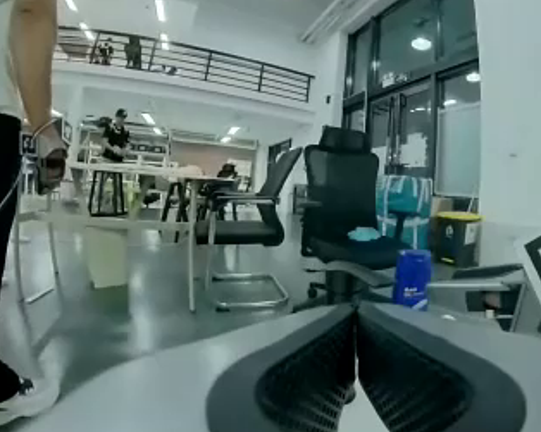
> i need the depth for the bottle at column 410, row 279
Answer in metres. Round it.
0.3
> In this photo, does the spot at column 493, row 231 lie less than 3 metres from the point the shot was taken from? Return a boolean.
True
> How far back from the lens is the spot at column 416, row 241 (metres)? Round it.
2.1
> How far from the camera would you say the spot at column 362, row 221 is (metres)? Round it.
1.5
